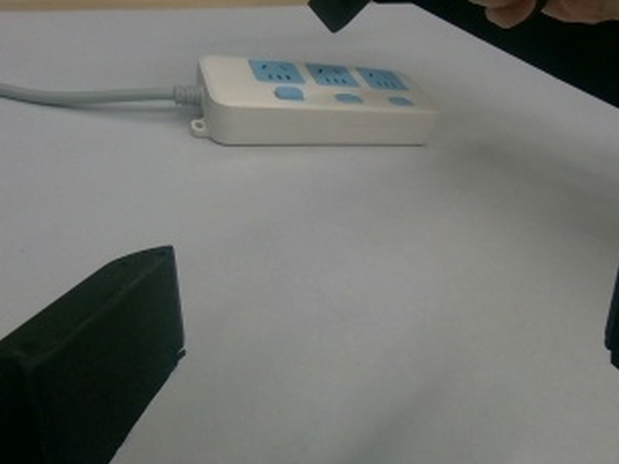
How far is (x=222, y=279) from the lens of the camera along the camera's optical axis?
0.675ft

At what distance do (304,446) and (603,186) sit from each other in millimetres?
332

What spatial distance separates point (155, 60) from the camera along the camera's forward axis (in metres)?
0.349

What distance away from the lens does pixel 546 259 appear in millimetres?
260

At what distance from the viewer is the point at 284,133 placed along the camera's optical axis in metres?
0.287

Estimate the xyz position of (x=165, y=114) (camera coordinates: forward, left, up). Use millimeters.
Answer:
(297, 92, 76)

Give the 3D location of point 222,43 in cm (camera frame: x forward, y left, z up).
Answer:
(39.3, 7.4, 16.4)

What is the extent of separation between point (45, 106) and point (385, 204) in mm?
212

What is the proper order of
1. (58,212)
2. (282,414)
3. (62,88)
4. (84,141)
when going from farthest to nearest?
(62,88) → (84,141) → (58,212) → (282,414)

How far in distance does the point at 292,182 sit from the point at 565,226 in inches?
7.49

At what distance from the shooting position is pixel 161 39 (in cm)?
37.6

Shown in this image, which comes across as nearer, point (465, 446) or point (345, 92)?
point (465, 446)

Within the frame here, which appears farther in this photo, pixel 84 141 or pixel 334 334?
pixel 84 141

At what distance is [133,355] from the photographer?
0.234 ft

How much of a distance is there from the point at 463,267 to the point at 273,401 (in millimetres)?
131

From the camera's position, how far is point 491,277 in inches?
9.40

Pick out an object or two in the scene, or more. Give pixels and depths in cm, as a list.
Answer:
- power strip (314, 100): 29.0 cm

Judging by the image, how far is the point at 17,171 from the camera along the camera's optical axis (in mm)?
234
